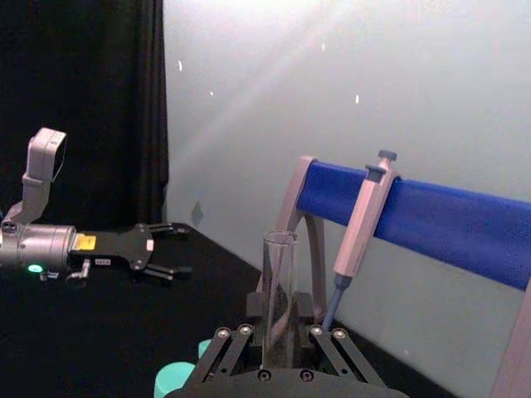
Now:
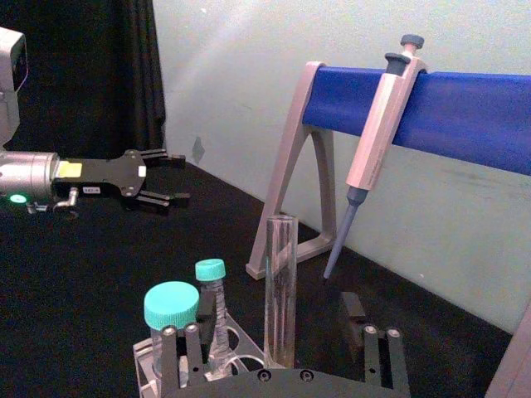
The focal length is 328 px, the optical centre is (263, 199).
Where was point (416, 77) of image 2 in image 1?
[392, 184]
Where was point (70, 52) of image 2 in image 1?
[87, 122]
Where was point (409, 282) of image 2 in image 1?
[395, 359]
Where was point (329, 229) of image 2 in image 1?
[320, 302]
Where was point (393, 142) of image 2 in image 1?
[374, 235]
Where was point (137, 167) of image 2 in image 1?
[145, 240]
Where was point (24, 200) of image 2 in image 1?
[40, 269]
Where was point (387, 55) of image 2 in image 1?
[367, 166]
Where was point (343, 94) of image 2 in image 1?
[332, 188]
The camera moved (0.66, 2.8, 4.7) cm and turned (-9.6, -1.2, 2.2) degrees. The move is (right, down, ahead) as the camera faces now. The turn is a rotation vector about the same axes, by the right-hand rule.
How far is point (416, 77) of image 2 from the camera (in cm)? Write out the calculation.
In image 1: (392, 184)
Lens distortion: small
Without the rotation = (392, 184) rotated by (9.6, 1.2, -2.2) degrees = (401, 122)
Parallax in y = 122 - 77 = 45 px
Pixels from centre = 122 - 199 = -77 px
Depth = (focal length * move down - pixels from centre * move ahead) / parallax = (328 * 2.8 - (-77) * 4.7) / 45 = (918.4 - (-361.9)) / 45 = 1280.3 / 45 = 28.5 cm
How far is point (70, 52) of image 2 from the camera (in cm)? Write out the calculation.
In image 1: (87, 122)
Lens distortion: small
Without the rotation = (87, 122) rotated by (9.6, 1.2, -2.2) degrees = (83, 70)
Parallax in y = 70 - 52 = 18 px
Pixels from centre = 70 - 199 = -129 px
Depth = (focal length * move down - pixels from centre * move ahead) / parallax = (328 * 2.8 - (-129) * 4.7) / 18 = (918.4 - (-606.3)) / 18 = 1524.7 / 18 = 84.7 cm
